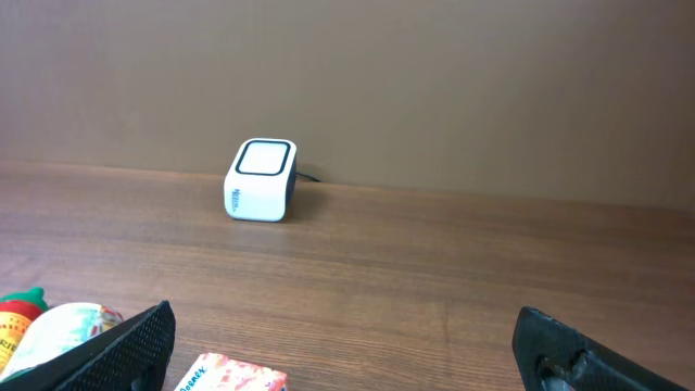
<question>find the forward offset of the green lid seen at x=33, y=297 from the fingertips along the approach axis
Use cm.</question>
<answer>Approx. 17.0 cm.</answer>
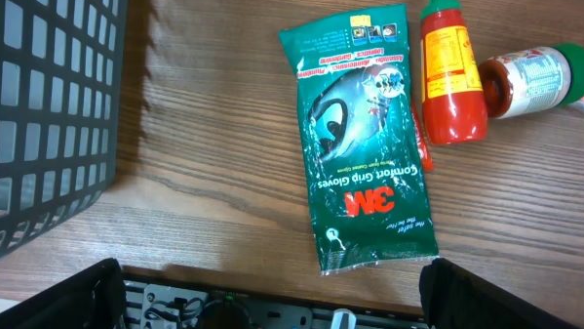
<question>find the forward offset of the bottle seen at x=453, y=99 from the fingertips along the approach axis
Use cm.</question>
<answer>Approx. 24.7 cm.</answer>
